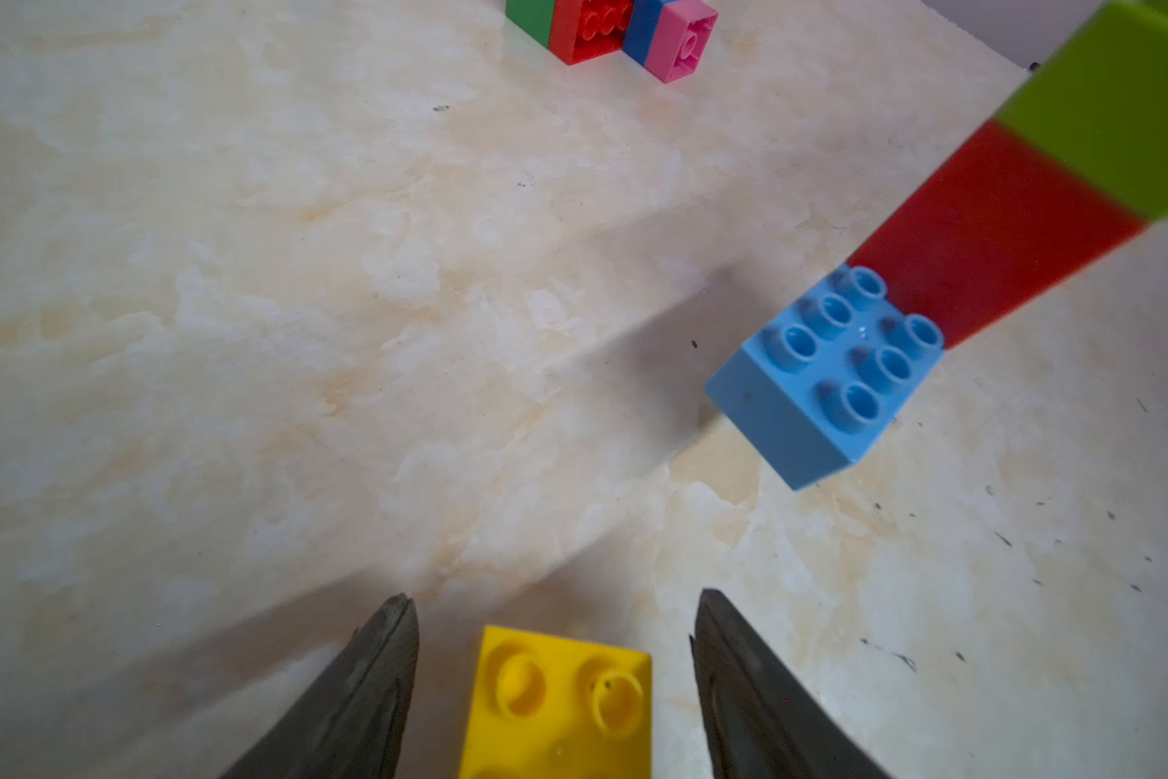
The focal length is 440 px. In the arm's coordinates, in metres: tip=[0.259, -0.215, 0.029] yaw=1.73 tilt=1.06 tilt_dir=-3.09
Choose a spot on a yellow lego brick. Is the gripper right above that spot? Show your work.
Yellow lego brick: pixel (558, 702)
Where the gripper would land: (534, 628)
Gap right in the picture ~ -0.002 m
Gap up in the picture ~ -0.013 m
Picture right, in the arm's axes = (cos(yaw), sin(yaw)) = (cos(1.73), sin(1.73)) = (-0.159, 0.987)
Picture up, in the arm's axes = (-sin(yaw), cos(yaw)) = (-0.987, -0.159)
Move = gap right * picture right + gap up * picture up = -0.002 * (-0.159, 0.987) + (-0.013) * (-0.987, -0.159) = (0.013, 0.000) m
New position = tip + move = (0.259, -0.215) + (0.013, 0.000) = (0.272, -0.215) m
Distance to move = sqrt(0.013**2 + 0.000**2) = 0.013 m
Lined up (within 0.02 m)? 0.013 < 0.02, so yes
